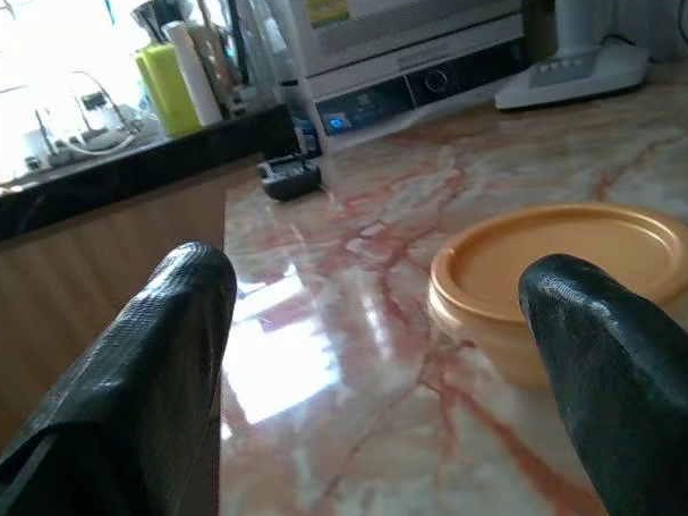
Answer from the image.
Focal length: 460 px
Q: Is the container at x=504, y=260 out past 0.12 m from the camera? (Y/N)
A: Y
